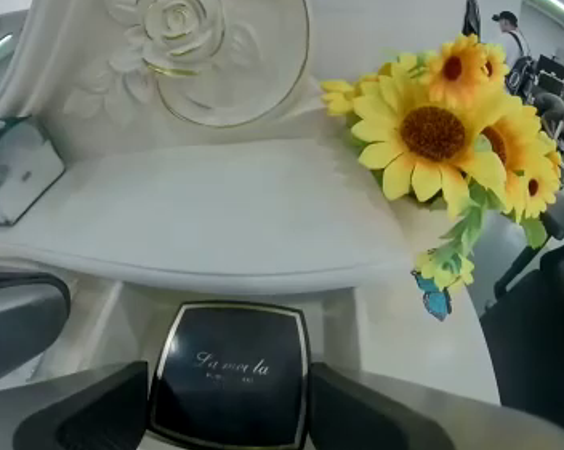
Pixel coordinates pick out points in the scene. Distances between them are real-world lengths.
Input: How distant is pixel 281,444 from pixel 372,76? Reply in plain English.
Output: The vector from pixel 372,76 to pixel 281,444 has a length of 24.5 cm.
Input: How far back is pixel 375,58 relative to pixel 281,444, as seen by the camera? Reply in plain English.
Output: With pixel 281,444 set to zero depth, pixel 375,58 sits at 11.6 cm.
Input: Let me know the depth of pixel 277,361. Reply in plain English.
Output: Pixel 277,361 sits 8.5 cm from the camera.
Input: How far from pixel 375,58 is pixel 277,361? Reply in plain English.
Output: The 3D distance between pixel 277,361 and pixel 375,58 comes to 23.0 cm.
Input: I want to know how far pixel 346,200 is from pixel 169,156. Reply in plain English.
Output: The vector from pixel 346,200 to pixel 169,156 has a length of 14.5 cm.
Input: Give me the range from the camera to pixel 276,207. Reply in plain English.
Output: The camera sees pixel 276,207 at a depth of 14.3 cm.
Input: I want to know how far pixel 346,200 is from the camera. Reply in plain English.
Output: From the lens, pixel 346,200 is about 14.9 cm away.
